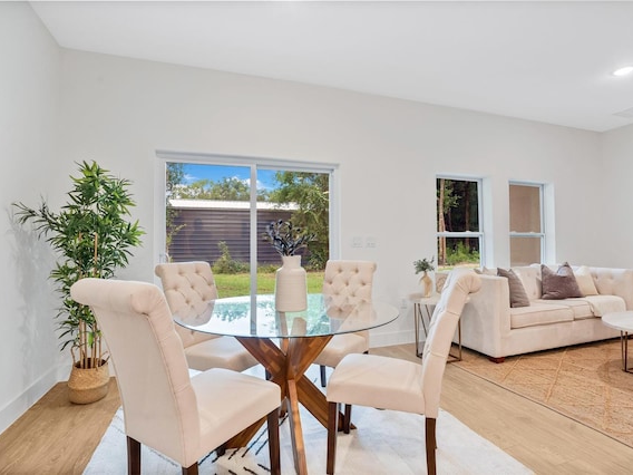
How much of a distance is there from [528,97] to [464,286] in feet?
11.8

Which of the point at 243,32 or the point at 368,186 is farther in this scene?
the point at 368,186

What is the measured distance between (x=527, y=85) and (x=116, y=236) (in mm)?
4227

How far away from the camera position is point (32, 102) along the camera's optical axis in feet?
8.47

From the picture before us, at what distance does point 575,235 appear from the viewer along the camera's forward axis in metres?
5.01

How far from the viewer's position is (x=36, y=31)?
262 centimetres

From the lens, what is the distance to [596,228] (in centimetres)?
515

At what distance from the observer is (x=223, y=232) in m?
3.56

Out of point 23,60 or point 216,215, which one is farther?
point 216,215

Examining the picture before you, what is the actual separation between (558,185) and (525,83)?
6.59 feet

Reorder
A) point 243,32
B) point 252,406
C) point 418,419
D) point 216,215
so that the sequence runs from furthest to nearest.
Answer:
point 216,215, point 243,32, point 418,419, point 252,406

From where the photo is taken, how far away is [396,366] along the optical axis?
6.03ft

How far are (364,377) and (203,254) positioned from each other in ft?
7.58

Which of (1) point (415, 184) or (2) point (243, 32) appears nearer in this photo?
(2) point (243, 32)

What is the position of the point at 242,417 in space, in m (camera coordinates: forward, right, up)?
(1.45, -0.30, -0.74)

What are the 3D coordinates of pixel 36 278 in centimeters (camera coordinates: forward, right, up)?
(264, -205, -30)

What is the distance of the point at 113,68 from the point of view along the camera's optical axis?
315cm

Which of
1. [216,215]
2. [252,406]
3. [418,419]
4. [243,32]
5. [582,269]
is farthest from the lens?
[582,269]

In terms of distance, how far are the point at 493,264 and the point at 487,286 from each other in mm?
1467

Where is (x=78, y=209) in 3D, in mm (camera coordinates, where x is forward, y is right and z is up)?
(2513, -1659, 198)

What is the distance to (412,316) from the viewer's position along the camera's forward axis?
4.02 meters

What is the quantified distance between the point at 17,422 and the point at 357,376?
2197mm

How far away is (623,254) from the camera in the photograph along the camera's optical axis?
497 centimetres
